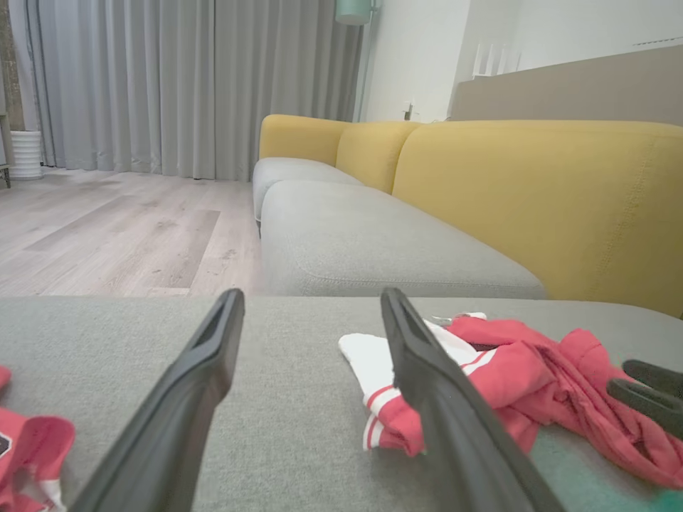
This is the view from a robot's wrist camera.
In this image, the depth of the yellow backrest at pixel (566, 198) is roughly 791mm.
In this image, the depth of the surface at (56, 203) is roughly 1965mm.
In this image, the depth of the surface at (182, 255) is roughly 1473mm.
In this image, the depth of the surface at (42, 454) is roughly 164mm.
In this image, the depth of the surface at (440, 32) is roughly 1977mm.
